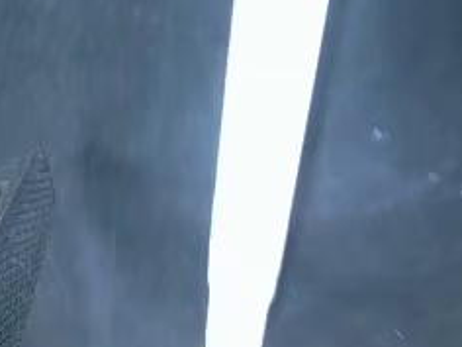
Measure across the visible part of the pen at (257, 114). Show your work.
Actual size ≈ 2.0 cm
Opposite edges: (222, 111), (318, 121)
Apparent size = √((318 − 222)² + (121 − 111)²) = 97 px
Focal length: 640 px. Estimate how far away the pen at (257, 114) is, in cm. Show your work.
Distance = focal length × actual size / apparent size = 640 × 2.0 / 97 = 13.2 cm
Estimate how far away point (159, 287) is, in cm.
16.4
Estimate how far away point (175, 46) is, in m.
0.123
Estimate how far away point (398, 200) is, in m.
0.146
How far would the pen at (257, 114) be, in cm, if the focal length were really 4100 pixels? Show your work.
Distance = focal length × actual size / apparent size = 4100 × 2.0 / 97 = 84.5 cm
